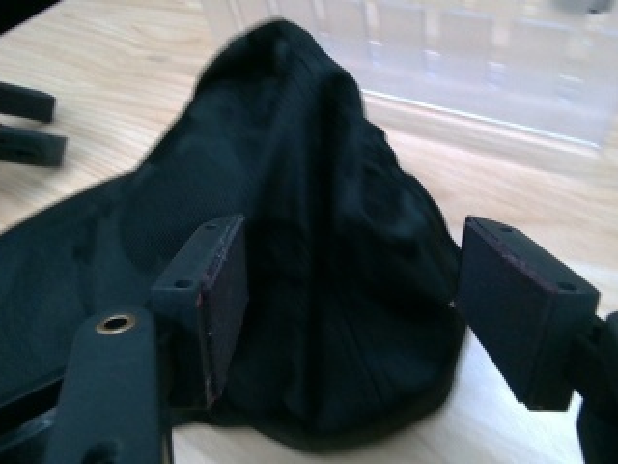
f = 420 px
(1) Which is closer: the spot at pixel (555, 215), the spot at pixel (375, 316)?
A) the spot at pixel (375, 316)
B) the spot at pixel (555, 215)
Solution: A
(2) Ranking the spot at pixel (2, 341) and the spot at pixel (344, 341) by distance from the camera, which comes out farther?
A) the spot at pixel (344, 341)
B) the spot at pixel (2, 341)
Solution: B
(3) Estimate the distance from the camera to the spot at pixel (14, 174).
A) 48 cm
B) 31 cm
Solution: B
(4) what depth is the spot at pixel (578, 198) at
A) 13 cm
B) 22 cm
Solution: B
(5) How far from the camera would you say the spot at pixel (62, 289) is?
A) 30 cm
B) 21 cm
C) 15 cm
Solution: B
